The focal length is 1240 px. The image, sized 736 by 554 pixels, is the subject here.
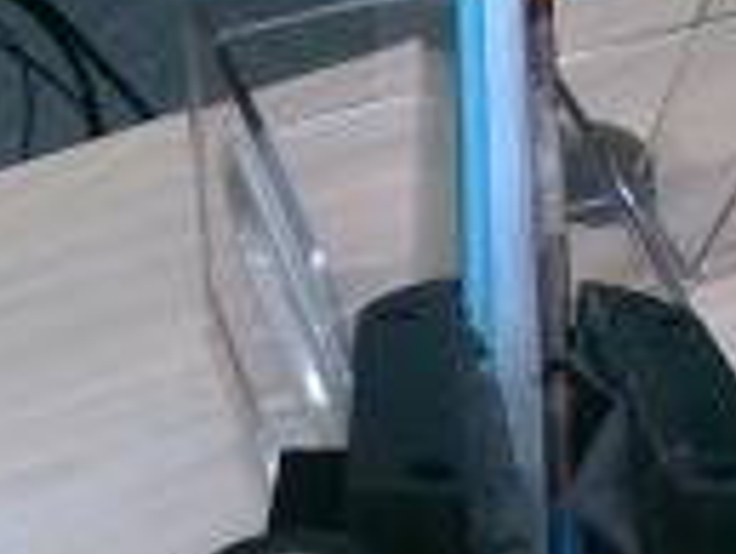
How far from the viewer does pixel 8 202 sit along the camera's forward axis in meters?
0.42

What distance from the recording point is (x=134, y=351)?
0.40m

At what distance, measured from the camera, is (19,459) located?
1.225 ft

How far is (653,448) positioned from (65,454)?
1.028ft

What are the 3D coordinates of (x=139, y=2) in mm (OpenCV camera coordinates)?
(-240, -289, 1334)

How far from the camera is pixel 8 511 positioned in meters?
0.36

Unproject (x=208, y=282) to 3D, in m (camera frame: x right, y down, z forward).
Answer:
(-0.050, 0.002, 0.390)

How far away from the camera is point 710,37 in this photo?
0.38 meters

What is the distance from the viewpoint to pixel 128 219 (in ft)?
1.39

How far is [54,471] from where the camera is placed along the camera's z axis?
0.37m

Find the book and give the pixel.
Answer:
(499,71)

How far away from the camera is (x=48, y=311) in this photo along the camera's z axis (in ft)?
1.32
